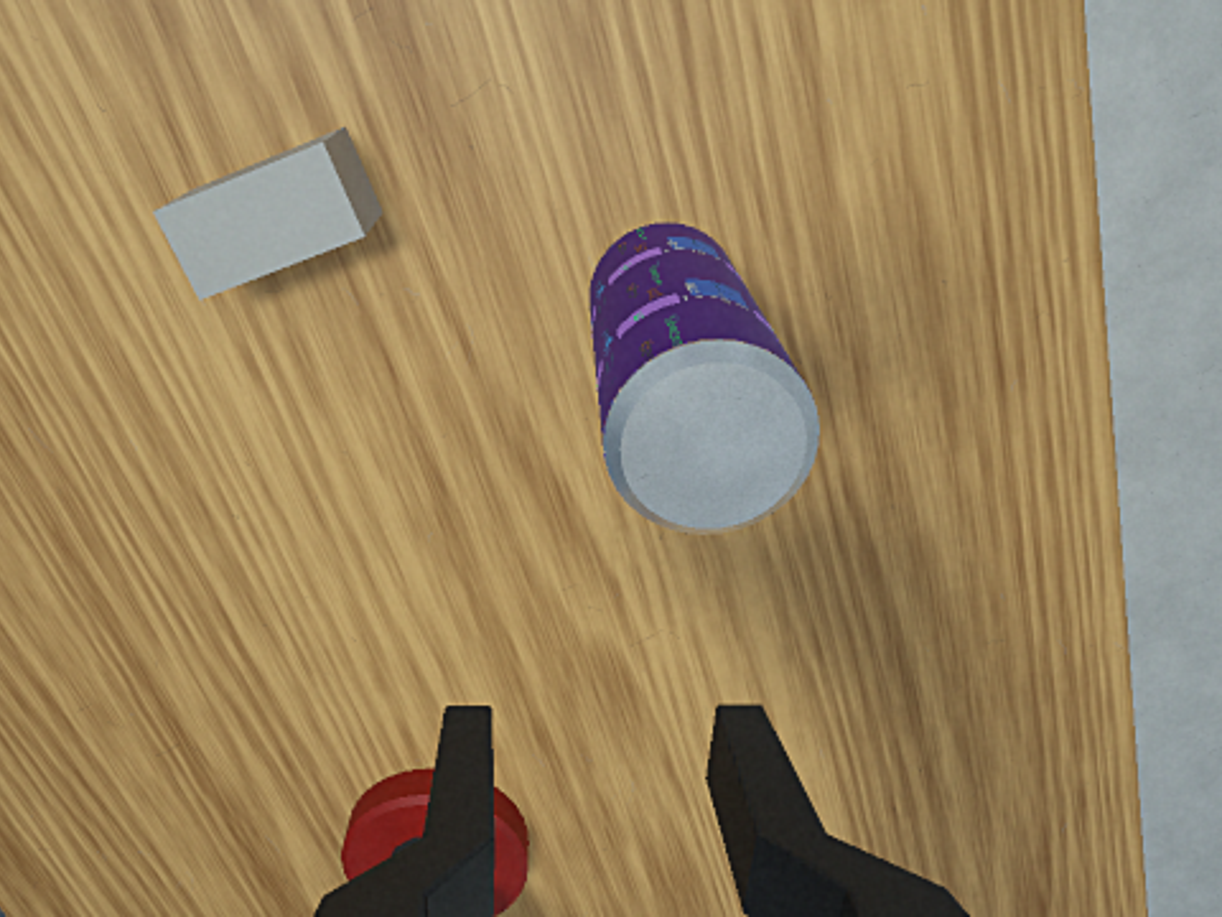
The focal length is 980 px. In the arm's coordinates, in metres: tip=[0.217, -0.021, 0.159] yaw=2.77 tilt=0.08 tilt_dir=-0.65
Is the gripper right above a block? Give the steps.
Block: at (271, 215)
Going straight down, the gripper lands at: (575, 279)
Offset right in the picture ≈ -0.100 m
Offset up in the picture ≈ 0.029 m
Picture right, in the arm's axes = (cos(yaw), sin(yaw)) = (cos(2.77), sin(2.77)) = (-0.932, 0.363)
Picture up, in the arm's axes = (-sin(yaw), cos(yaw)) = (-0.363, -0.932)
Move = offset right × picture right + offset up × picture up = -0.100 × (-0.932, 0.363) + 0.029 × (-0.363, -0.932) = (0.083, -0.063) m
Goal = tip + move = (0.217, -0.021) + (0.083, -0.063) = (0.300, -0.084) m
Length of the move = √(0.083² + (-0.063)²) = 0.104 m
Lined up (within 0.02 m)? 0.104 ≥ 0.02, so no
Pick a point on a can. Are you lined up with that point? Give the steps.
Can: at (693, 385)
Going straight down, the gripper lands at: (575, 279)
Offset right in the picture ≈ 0.025 m
Offset up in the picture ≈ 0.012 m (as if seen from straight overhead; perspective puts the point's pixel below the landing spot)
Picture right, in the arm's axes = (cos(yaw), sin(yaw)) = (cos(2.77), sin(2.77)) = (-0.932, 0.363)
Picture up, in the arm's axes = (-sin(yaw), cos(yaw)) = (-0.363, -0.932)
Move = offset right × picture right + offset up × picture up = 0.025 × (-0.932, 0.363) + 0.012 × (-0.363, -0.932) = (-0.028, -0.002) m
Goal = tip + move = (0.217, -0.021) + (-0.028, -0.002) = (0.189, -0.023) m
Length of the move = √((-0.028)² + (-0.002)²) = 0.028 m
Lined up (within 0.02 m)? 0.028 ≥ 0.02, so no
